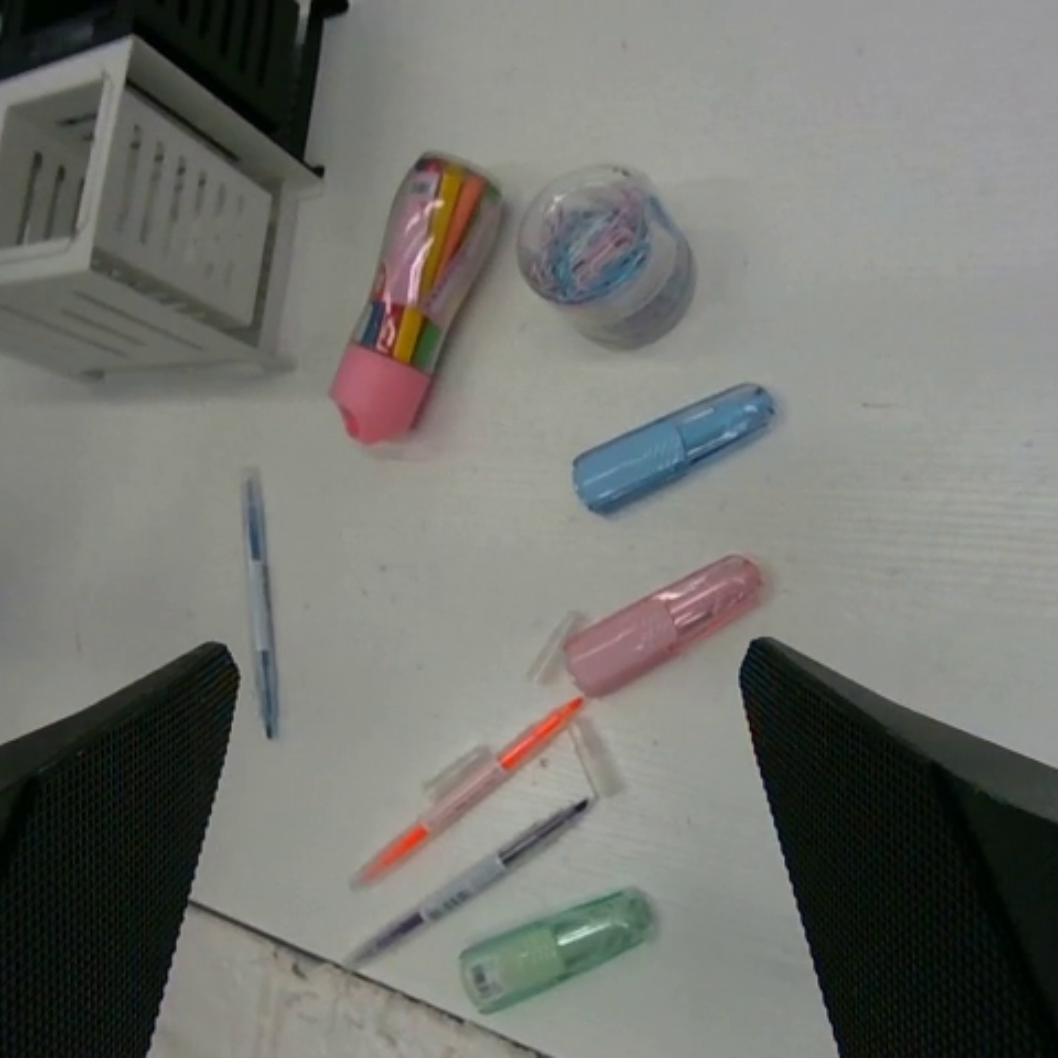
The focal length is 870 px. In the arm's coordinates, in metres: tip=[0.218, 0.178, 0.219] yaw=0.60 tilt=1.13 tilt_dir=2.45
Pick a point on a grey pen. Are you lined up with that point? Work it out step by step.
Grey pen: at (468, 882)
Spot straight below the gripper: (776, 675)
Offset right in the image ≈ -0.131 m
Offset up in the image ≈ -0.086 m
Image right, in the arm's axes = (cos(yaw), sin(yaw)) = (cos(0.60), sin(0.60)) = (0.825, 0.565)
Image up, in the arm's axes = (-sin(yaw), cos(yaw)) = (-0.565, 0.825)
Move = offset right × image right + offset up × image up = -0.131 × (0.825, 0.565) + (-0.086) × (-0.565, 0.825) = (-0.059, -0.145) m
New position = tip + move = (0.218, 0.178) + (-0.059, -0.145) = (0.159, 0.033) m
Length of the move = √((-0.059)² + (-0.145)²) = 0.157 m
Lined up (within 0.02 m)? 0.157 ≥ 0.02, so no
